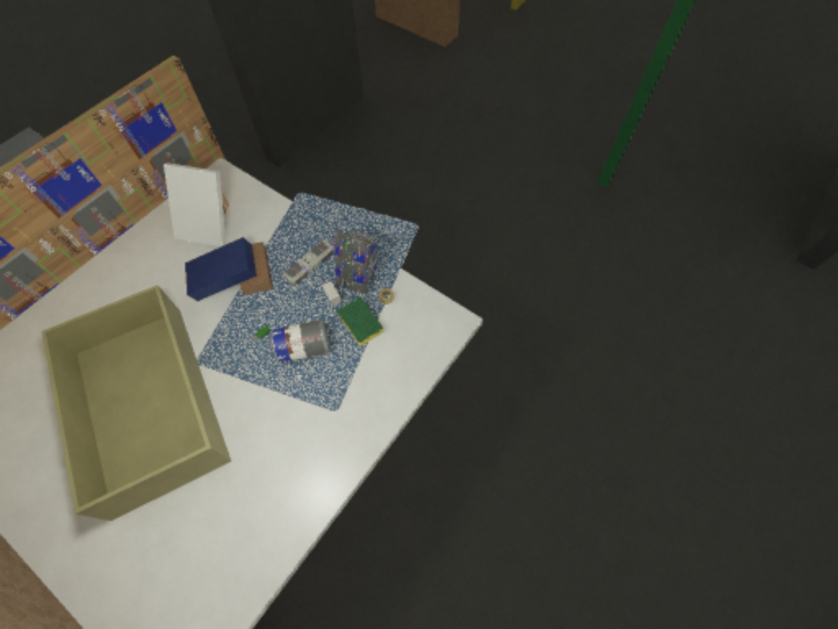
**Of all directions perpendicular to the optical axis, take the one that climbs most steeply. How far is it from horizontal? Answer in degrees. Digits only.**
29

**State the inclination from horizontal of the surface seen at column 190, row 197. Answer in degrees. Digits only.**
58

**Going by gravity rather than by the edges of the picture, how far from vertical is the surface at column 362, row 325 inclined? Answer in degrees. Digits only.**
89

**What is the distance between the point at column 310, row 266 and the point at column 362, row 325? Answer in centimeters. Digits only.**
21.2

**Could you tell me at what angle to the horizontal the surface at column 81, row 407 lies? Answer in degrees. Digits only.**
89

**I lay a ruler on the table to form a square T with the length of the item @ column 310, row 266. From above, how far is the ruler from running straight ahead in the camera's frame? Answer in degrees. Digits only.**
48

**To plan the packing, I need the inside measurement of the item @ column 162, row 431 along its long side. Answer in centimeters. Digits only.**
37.5

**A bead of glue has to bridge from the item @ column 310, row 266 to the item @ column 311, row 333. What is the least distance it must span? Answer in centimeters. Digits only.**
12.9

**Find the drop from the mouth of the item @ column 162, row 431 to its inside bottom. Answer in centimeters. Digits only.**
10.4

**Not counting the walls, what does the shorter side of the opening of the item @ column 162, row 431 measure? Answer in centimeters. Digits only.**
22.0

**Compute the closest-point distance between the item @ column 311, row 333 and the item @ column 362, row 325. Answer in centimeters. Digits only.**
4.1

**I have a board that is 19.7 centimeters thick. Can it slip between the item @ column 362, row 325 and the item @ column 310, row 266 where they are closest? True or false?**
False.

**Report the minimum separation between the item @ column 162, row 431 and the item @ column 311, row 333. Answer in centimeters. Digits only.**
15.7

